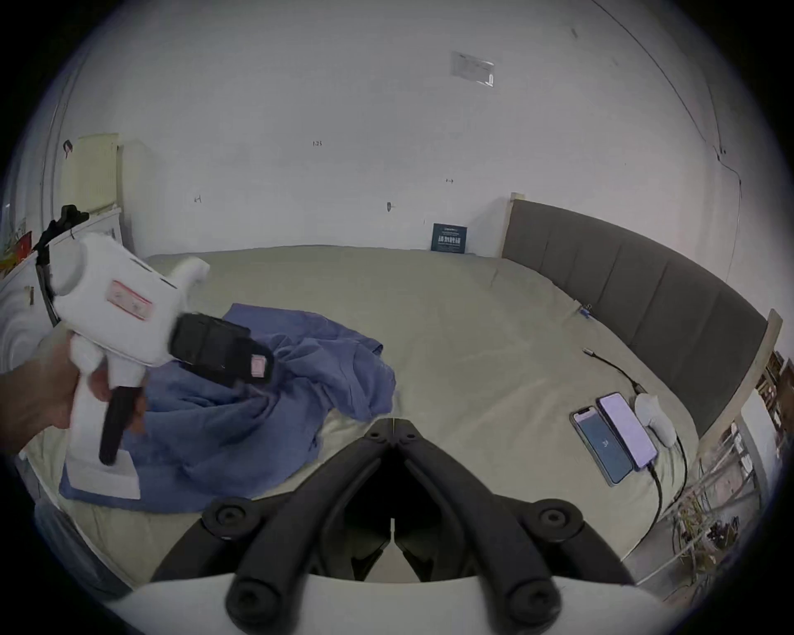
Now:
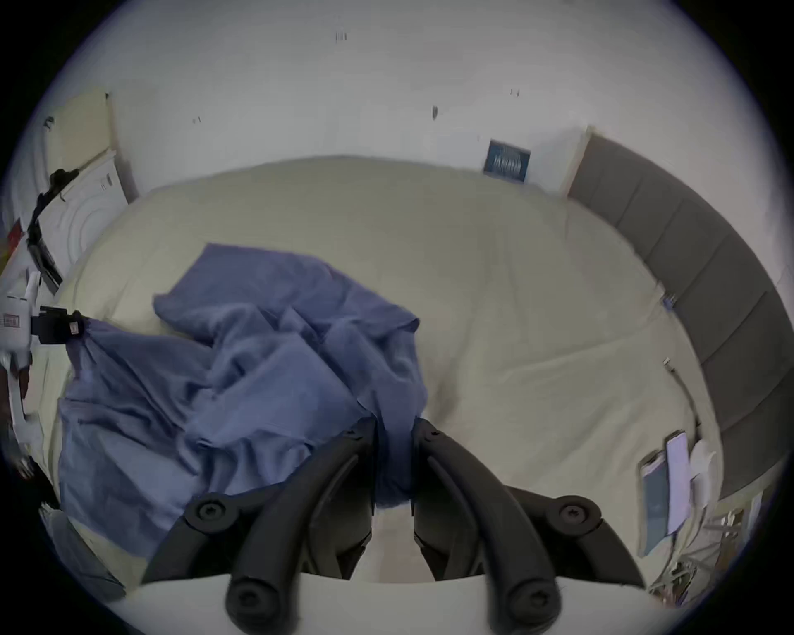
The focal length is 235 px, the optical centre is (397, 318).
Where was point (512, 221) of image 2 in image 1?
[447, 284]
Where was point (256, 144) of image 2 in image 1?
[247, 229]
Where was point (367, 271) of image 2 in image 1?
[350, 322]
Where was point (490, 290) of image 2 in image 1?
[428, 326]
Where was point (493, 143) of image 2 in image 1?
[436, 225]
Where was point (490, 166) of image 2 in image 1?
[435, 245]
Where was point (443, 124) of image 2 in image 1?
[395, 214]
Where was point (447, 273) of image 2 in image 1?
[399, 320]
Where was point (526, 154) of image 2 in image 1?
[463, 229]
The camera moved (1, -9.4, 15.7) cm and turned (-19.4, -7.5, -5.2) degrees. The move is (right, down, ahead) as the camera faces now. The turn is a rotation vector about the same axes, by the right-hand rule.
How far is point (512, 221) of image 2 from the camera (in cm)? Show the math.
In image 1: (447, 284)
Lens distortion: too large to triangulate
Depth ≈ 41.4 cm
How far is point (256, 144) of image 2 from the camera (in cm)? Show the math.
In image 1: (247, 229)
Lens distortion: too large to triangulate
Depth ≈ 64.7 cm
